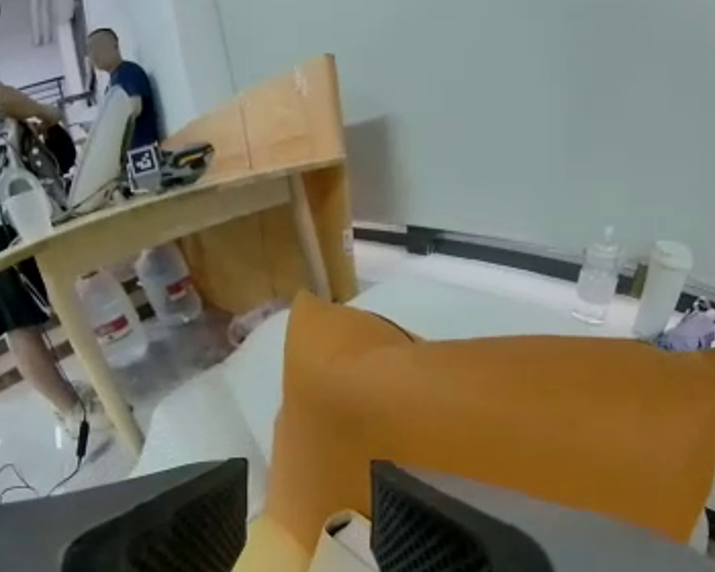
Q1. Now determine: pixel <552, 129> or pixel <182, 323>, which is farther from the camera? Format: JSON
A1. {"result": "pixel <182, 323>"}

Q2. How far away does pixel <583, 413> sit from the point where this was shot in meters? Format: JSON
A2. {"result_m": 0.186}

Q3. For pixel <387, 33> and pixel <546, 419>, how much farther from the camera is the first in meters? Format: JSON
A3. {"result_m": 0.548}

